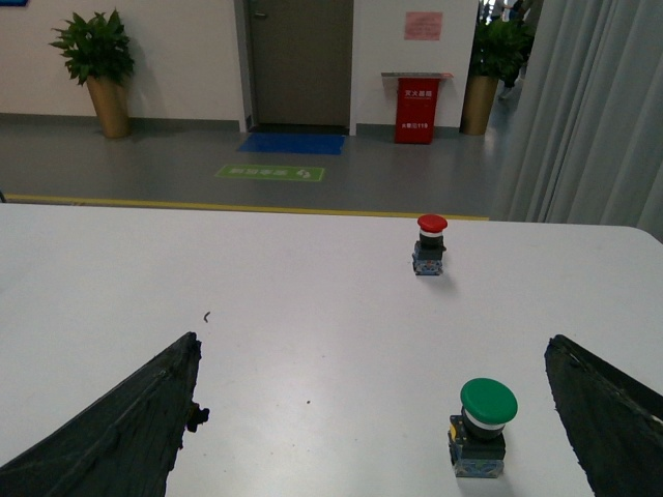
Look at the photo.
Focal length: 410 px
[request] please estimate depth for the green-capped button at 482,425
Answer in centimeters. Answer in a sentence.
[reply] From the viewpoint of this photo, the green-capped button at 482,425 is 27.2 cm away.
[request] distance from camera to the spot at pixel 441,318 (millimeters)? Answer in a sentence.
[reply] From where the picture was taken, the spot at pixel 441,318 is about 468 mm away.
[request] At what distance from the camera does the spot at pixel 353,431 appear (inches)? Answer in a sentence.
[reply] Looking through the camera, the spot at pixel 353,431 is about 13.4 in away.
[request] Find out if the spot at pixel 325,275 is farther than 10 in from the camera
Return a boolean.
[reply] true
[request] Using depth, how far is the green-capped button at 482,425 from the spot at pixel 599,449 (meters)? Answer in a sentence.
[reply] From the green-capped button at 482,425 to the spot at pixel 599,449 it is 0.211 m.
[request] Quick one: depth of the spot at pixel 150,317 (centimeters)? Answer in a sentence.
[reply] The distance from the camera to the spot at pixel 150,317 is 46.6 cm.
